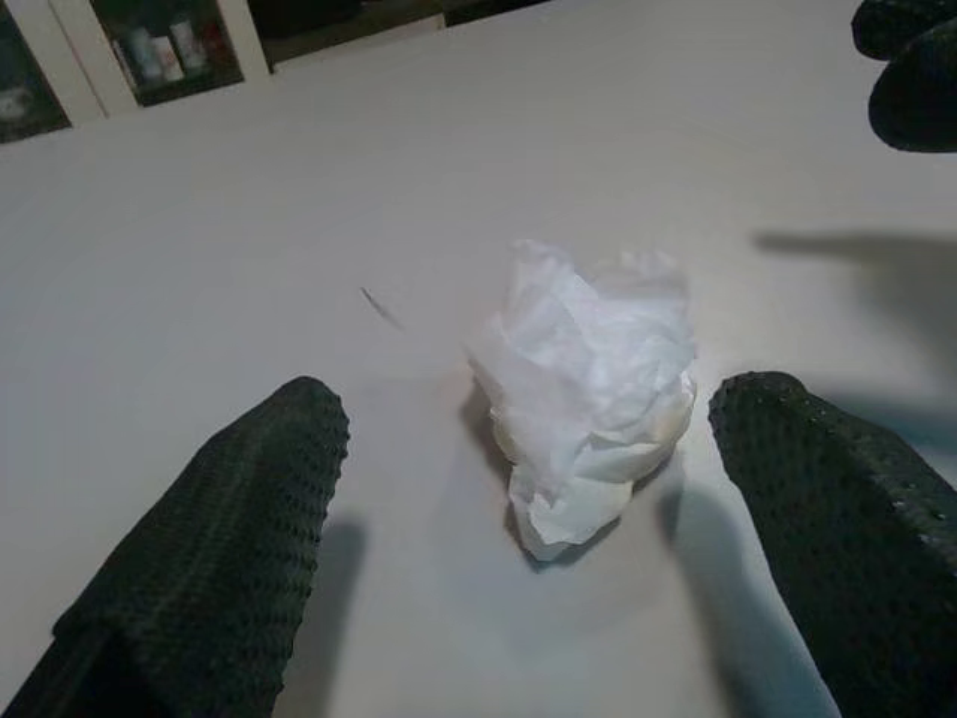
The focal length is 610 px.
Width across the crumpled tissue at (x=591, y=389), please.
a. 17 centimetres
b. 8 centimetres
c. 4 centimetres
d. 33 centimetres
c
